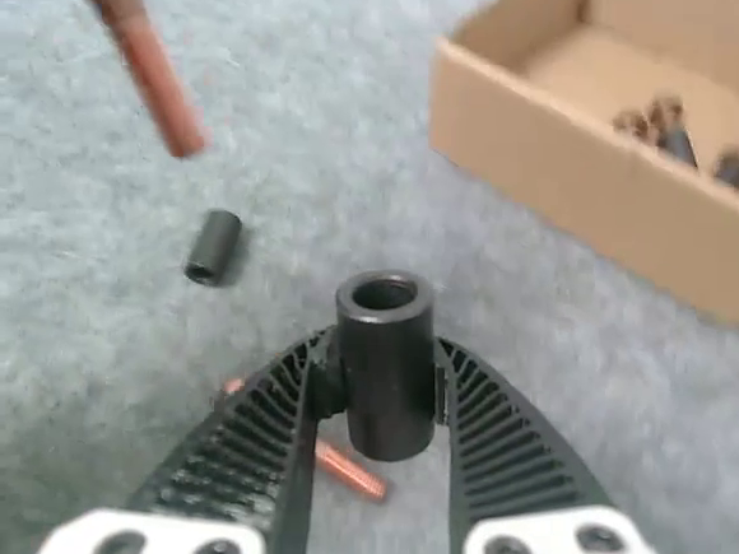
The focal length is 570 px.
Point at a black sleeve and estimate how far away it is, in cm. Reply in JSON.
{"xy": [384, 326], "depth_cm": 11.1}
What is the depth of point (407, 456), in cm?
13.0
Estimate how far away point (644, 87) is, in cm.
38.3
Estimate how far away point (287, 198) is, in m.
0.307
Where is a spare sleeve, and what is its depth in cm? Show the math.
Location: (213, 247)
Edge pixels: (199, 283), (228, 211)
Apparent span = sqrt((228 - 199)^2 + (283 - 211)^2) = 78 px
True span ≈ 3.7 cm
Depth = focal length * true span / apparent span = 570 * 3.7 / 78 = 27.0 cm
